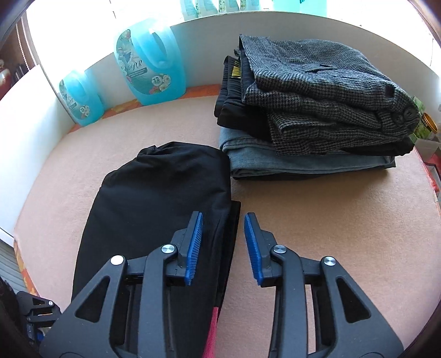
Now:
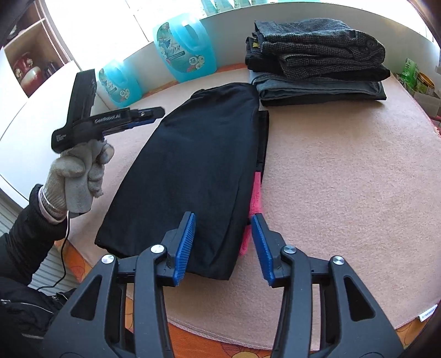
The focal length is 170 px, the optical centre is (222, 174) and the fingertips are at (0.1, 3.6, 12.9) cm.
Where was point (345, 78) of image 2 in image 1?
[357, 152]
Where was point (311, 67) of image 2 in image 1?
[317, 141]
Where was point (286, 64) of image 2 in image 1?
[281, 136]
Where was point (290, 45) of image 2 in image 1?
[295, 102]
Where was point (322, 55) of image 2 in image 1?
[340, 123]
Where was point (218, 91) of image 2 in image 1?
[171, 161]
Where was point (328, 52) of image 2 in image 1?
[351, 120]
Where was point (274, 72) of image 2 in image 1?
[257, 135]
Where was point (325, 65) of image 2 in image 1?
[340, 141]
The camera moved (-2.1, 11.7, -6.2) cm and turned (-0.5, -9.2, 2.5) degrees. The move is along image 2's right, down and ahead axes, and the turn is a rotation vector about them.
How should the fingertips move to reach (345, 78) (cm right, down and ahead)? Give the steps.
Same point in image 1: (357, 152)
Lens distortion: too large to triangulate
Depth by eye ≈ 17.7 cm
Right of the camera ≈ 19.0 cm
Down from the camera ≈ -15.0 cm
Offset = (right, down, depth) - fingertips = (19.0, -15.0, 17.7) - (0.1, 3.6, 12.9) = (18.9, -18.6, 4.8) cm
Would the fingertips close on that exact spot? no
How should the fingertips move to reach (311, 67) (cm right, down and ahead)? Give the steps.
Same point in image 1: (317, 141)
Lens distortion: too large to triangulate
Depth by eye ≈ 18.0 cm
Right of the camera ≈ 12.6 cm
Down from the camera ≈ -15.3 cm
Offset = (right, down, depth) - fingertips = (12.6, -15.3, 18.0) - (0.1, 3.6, 12.9) = (12.5, -18.9, 5.1) cm
Would the fingertips close on that exact spot? no
